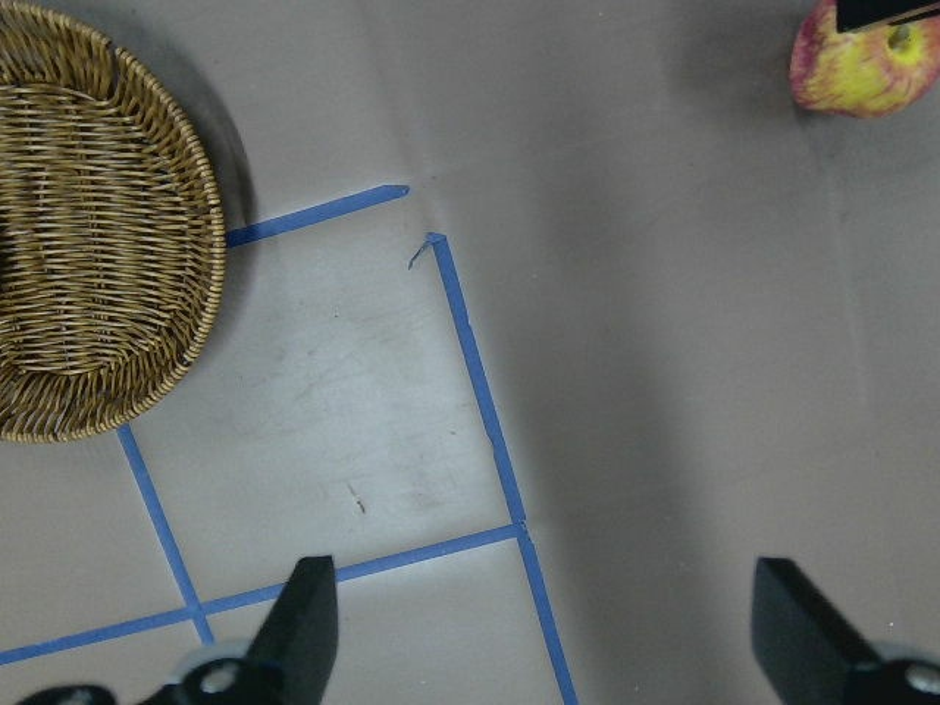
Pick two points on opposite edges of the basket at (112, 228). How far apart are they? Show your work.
Actual span: about 21.4 cm
Edges: (112, 44), (112, 428)
Span in the image = 428 - 44 = 384 px
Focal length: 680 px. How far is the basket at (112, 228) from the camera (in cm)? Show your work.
Distance = focal length * actual span / span in the image = 680 * 21.4 / 384 = 37.9 cm
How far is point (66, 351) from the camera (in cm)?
42.8
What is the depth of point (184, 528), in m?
0.46
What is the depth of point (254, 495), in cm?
45.0
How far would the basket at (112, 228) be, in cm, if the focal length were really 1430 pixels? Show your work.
Distance = focal length * actual span / span in the image = 1430 * 21.4 / 384 = 79.7 cm
